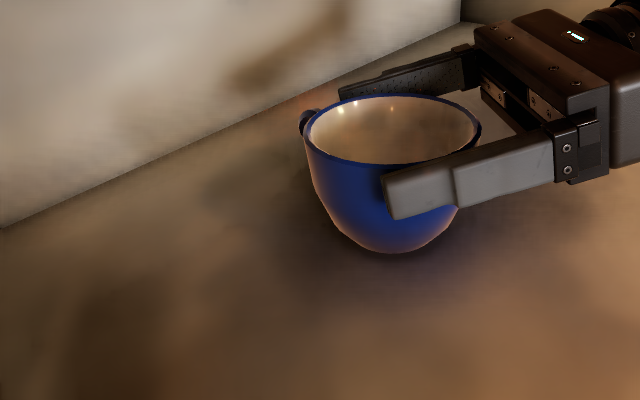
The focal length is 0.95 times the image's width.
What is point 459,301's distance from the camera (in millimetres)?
293

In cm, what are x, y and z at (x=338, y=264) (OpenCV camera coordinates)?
(1.0, 3.4, 32.5)

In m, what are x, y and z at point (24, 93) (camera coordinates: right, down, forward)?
(-0.178, -0.064, 0.367)

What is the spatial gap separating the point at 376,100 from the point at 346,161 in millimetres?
81

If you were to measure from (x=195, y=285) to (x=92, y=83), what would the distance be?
0.547 feet

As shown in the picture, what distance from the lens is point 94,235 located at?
0.37 metres

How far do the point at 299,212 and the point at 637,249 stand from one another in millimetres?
187

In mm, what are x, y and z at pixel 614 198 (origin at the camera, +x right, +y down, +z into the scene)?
(174, -1, 360)

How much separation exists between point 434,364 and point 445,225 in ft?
0.27

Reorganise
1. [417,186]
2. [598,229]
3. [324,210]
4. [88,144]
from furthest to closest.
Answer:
[88,144]
[324,210]
[598,229]
[417,186]

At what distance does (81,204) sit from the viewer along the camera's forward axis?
39.9 cm

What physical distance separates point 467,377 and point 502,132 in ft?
0.79

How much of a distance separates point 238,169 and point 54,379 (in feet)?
0.64

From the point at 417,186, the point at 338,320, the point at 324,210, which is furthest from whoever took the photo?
the point at 324,210

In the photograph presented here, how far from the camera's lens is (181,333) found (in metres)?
0.29

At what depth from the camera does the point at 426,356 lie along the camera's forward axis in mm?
264

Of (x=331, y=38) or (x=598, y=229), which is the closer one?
(x=598, y=229)

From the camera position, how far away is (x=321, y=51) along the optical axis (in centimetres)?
54.7

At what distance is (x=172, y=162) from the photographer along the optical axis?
442 mm

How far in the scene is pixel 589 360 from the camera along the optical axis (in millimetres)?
256

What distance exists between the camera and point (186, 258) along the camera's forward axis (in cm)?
33.9

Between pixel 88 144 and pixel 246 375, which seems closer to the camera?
pixel 246 375

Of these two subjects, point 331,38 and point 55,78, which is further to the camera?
point 331,38
